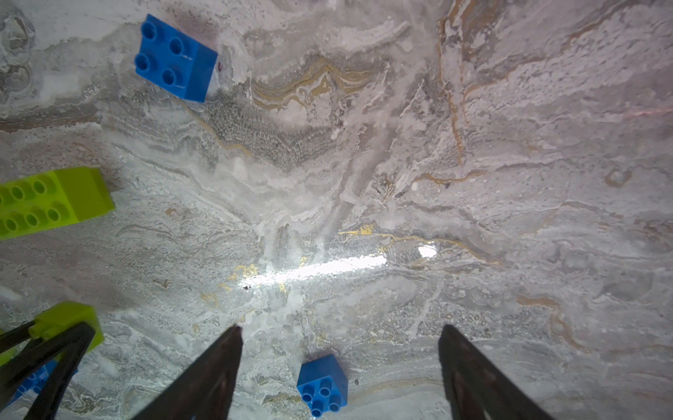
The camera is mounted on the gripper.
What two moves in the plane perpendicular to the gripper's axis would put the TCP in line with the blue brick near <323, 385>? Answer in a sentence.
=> The in-plane displacement from the gripper axis to the blue brick near <323, 385> amounts to 1.2 centimeters to the left and 11.4 centimeters down.
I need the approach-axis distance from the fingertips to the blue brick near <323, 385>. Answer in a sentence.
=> Along the tool axis, the blue brick near <323, 385> sits beyond the tool tip by 4.5 centimeters.
